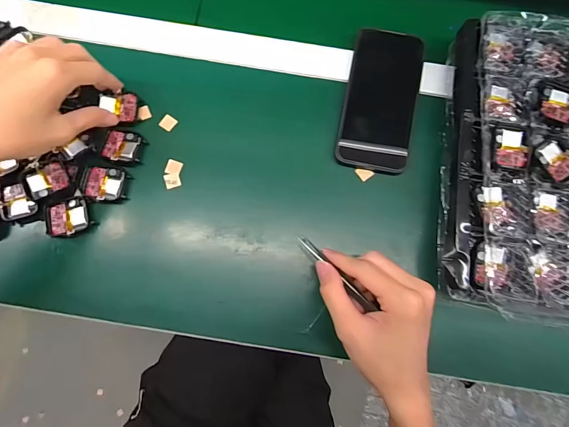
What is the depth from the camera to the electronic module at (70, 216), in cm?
35.9
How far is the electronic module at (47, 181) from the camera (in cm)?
35.8
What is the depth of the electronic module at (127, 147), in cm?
37.2
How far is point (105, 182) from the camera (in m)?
0.363
